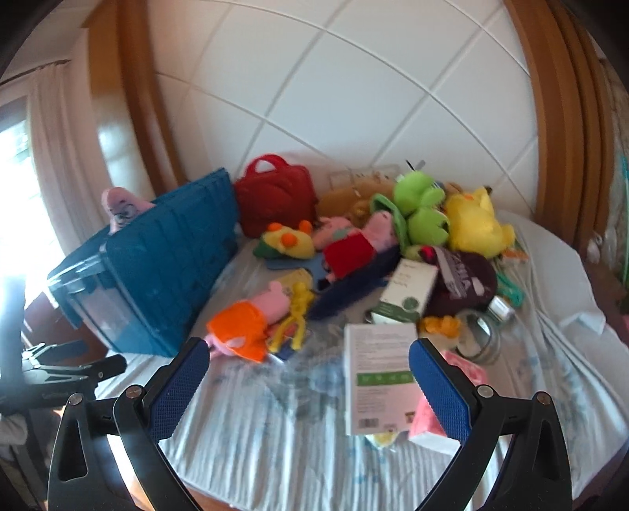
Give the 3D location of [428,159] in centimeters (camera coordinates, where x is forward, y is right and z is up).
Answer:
(72.5, 42.3, 39.0)

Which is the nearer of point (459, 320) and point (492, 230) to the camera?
point (459, 320)

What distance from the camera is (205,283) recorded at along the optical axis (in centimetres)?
57.6

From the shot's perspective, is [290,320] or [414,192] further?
[414,192]

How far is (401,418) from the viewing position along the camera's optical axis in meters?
0.247

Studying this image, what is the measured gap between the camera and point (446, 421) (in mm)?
66

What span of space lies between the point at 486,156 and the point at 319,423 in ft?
3.174

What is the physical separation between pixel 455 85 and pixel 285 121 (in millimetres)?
637

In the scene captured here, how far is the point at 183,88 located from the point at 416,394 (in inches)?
49.05

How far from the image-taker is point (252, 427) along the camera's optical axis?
12.33 inches

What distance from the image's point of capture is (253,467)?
25.3 centimetres

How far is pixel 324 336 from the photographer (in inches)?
17.63

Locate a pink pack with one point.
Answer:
[433, 417]

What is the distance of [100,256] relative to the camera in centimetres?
28.7

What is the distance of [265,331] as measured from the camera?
1.474 ft

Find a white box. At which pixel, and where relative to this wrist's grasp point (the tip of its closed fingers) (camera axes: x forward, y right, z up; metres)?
[377, 385], offset (0.151, 0.088, -0.115)

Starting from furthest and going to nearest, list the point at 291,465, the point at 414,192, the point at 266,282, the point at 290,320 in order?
the point at 266,282, the point at 414,192, the point at 290,320, the point at 291,465

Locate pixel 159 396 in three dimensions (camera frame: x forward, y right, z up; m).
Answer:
(0.066, -0.054, -0.046)

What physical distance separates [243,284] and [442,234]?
1.713 ft
